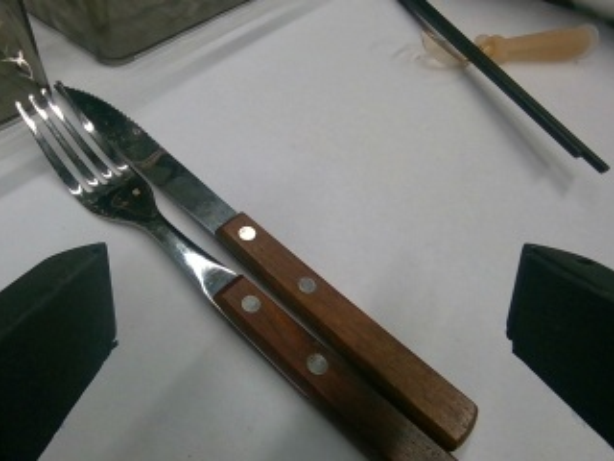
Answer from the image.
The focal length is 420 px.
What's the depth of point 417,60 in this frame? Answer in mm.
Point 417,60 sits 249 millimeters from the camera.

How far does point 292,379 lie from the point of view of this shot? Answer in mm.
Relative to the camera, point 292,379 sits at a depth of 121 millimeters.

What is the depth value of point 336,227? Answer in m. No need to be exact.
The range from the camera to point 336,227 is 0.16 meters.

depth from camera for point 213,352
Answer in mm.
From the lens, point 213,352 is about 126 millimeters away.

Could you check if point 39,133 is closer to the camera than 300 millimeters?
Yes.

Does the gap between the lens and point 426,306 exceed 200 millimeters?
No.

